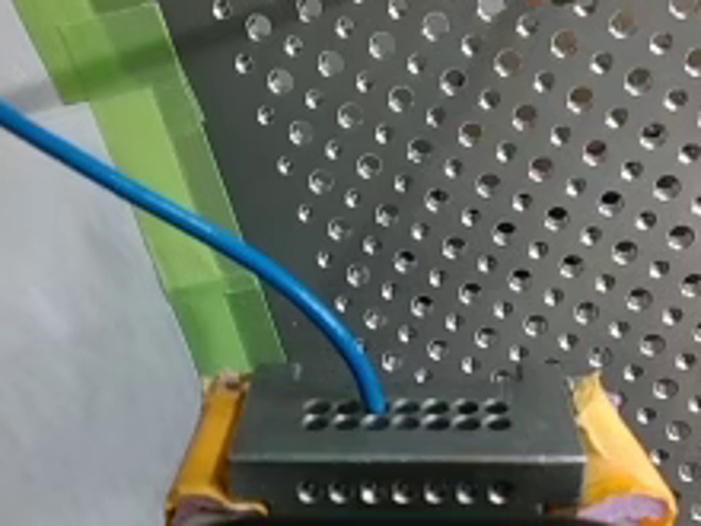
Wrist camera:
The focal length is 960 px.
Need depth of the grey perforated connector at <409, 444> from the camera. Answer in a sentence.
The grey perforated connector at <409, 444> sits 4.3 in from the camera.
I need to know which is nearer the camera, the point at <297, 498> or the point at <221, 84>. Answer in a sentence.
Weighing the point at <297, 498> against the point at <221, 84> for camera distance, the nearer is the point at <297, 498>.
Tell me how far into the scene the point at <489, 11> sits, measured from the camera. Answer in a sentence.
The distance between the lens and the point at <489, 11> is 13.0 in.
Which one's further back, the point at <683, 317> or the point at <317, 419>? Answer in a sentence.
When the point at <683, 317> and the point at <317, 419> are compared by camera distance, the farther is the point at <683, 317>.
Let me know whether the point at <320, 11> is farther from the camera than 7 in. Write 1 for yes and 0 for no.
1
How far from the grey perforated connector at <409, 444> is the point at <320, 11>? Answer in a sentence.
The straight-line distance between the point at <320, 11> and the grey perforated connector at <409, 444> is 10.1 in.
